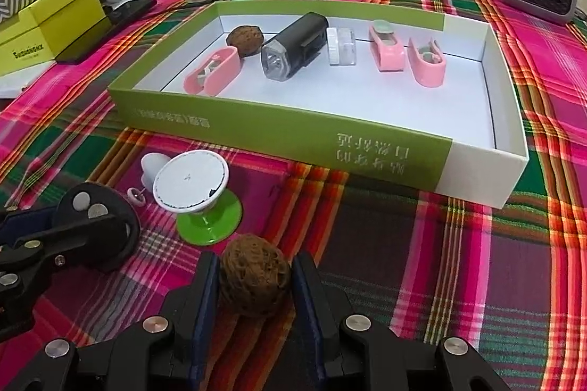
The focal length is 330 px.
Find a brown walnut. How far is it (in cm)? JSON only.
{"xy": [253, 281], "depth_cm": 10.8}
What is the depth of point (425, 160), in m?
0.128
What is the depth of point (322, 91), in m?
0.207
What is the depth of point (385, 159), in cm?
13.9
